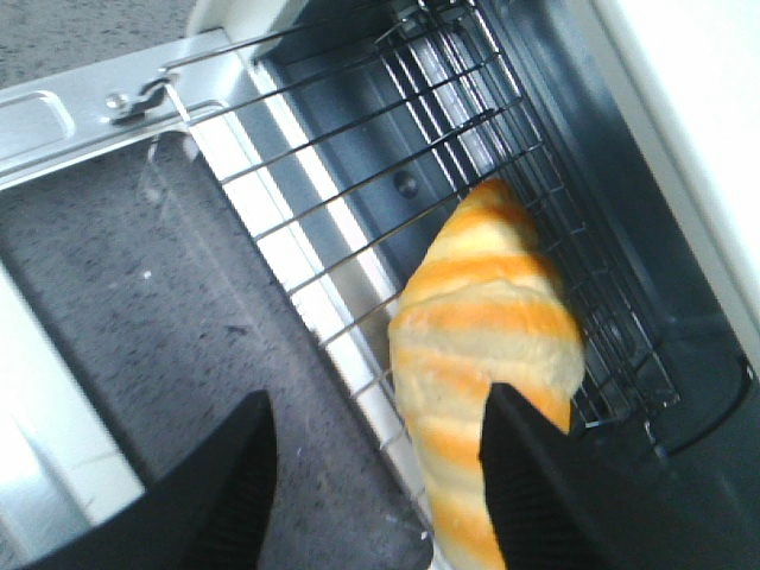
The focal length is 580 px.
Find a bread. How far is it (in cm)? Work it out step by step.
Position in the image: (481, 320)
Endpoints: (398, 402), (582, 349)
Size in pixels = sqrt((582 - 398)^2 + (402 - 349)^2) = 191 px
Physical size ≈ 7.0 cm
Depth = focal length * physical size / size in pixels = 580 * 7.0 / 191 = 21.3 cm
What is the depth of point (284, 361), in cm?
28.8
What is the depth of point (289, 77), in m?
0.275
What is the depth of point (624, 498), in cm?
7.4
